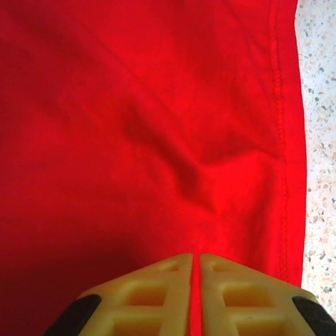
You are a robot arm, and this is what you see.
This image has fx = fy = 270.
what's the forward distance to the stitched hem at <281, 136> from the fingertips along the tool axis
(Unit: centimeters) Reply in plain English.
Along where the gripper points, the separation between its tips and the stitched hem at <281, 136> is 7.1 cm.
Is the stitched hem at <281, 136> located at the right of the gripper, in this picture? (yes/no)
yes
